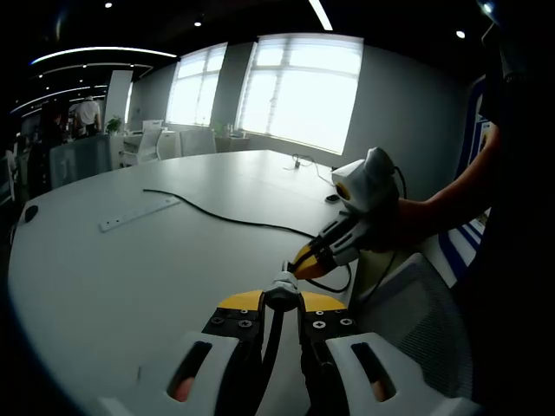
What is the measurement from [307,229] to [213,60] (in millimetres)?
4347

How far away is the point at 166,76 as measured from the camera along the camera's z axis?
352.1 centimetres

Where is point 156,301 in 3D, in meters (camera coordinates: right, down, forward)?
(-0.212, 0.155, 0.231)

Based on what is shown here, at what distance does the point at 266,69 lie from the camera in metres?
2.38

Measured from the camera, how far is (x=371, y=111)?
1784mm

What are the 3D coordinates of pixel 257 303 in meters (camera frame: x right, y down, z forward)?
(-0.013, 0.053, 0.094)

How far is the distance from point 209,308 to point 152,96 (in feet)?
22.05

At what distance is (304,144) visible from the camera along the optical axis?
2.40 meters

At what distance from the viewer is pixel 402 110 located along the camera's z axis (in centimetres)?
157.5

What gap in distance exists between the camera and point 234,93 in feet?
9.02

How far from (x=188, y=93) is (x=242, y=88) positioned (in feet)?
6.02

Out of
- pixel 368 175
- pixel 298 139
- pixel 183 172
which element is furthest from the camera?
pixel 298 139

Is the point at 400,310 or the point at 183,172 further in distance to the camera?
the point at 183,172

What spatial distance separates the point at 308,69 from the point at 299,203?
244.2 centimetres

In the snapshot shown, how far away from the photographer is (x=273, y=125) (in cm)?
262.9

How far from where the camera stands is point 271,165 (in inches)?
53.14

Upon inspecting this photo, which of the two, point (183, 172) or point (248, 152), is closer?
point (183, 172)

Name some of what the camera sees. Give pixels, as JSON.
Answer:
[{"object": "gland", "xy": [282, 287]}]
